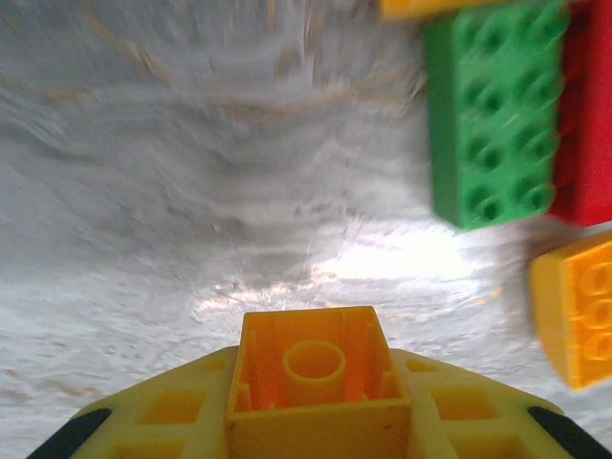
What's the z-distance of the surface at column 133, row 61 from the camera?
4.1 inches

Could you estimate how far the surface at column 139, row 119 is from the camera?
4.3 inches

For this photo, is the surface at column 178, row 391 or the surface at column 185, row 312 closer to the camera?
the surface at column 178, row 391

